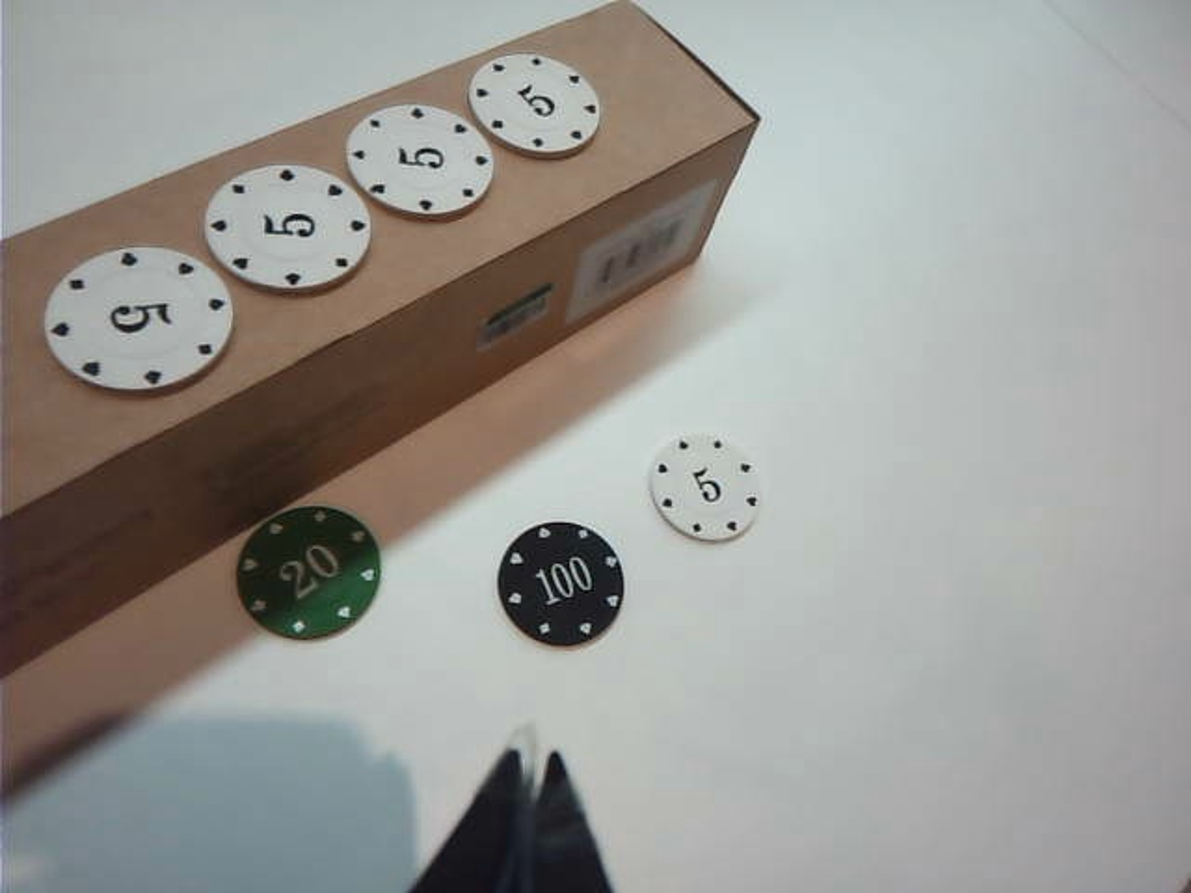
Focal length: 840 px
Q1. Planning a pinch grasp: is the green chip narrower than the 0.02m finger gap?
A1. nope

Q2. In three-dimensional space, how far apart are the green chip at column 311, row 570 and the box at column 354, row 354?
A2. 0.069m

Q3. From the camera, how far is the box?
A3. 0.211m

